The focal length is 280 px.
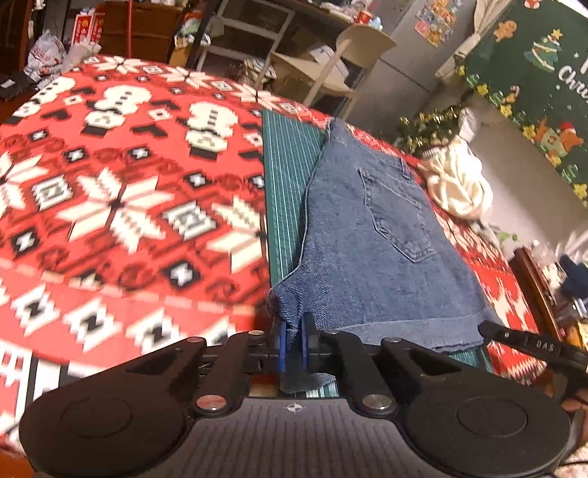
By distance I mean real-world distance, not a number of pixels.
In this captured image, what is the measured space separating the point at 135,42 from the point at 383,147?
155.2cm

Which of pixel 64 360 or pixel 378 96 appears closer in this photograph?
pixel 64 360

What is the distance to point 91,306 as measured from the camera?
0.455 ft

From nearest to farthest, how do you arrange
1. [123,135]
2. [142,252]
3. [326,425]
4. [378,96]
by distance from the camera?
[326,425] < [142,252] < [123,135] < [378,96]

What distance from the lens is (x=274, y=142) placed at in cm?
35.7

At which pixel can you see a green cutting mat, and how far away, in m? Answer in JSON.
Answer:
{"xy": [288, 187], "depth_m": 0.304}

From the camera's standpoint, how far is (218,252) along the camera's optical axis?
21.2 centimetres

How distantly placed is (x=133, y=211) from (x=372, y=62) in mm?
1239

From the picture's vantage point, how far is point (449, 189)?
18.81 inches

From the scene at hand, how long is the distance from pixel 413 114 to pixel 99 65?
6.095 feet

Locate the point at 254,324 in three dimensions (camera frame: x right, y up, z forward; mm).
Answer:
(-28, -59, 187)

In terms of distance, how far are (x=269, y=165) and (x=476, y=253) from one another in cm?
41.9

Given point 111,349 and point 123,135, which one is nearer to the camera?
point 111,349

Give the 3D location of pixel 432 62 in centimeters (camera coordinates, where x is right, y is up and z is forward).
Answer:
(85.8, 111.7, 134.9)

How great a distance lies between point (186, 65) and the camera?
1.26 metres

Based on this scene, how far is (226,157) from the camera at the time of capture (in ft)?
0.97

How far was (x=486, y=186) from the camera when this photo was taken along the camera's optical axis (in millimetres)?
467

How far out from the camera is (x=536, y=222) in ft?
3.07
